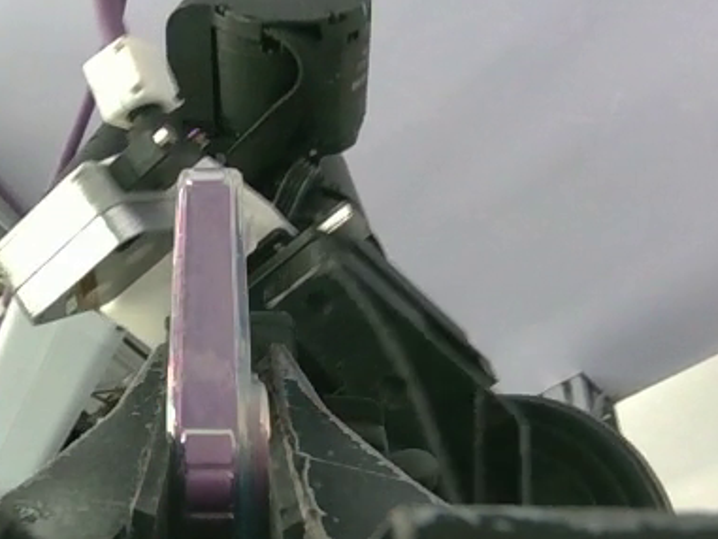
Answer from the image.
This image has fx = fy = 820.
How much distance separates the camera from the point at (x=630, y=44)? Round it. Its depth is about 61 cm.
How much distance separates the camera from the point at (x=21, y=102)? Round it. Its depth is about 66 cm.
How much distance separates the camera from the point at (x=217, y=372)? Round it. Its depth is about 10 cm.
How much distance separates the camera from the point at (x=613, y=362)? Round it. Its depth is about 78 cm.
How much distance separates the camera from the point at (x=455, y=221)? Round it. Its depth is about 70 cm.
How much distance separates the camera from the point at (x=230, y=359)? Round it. Its depth is about 11 cm.
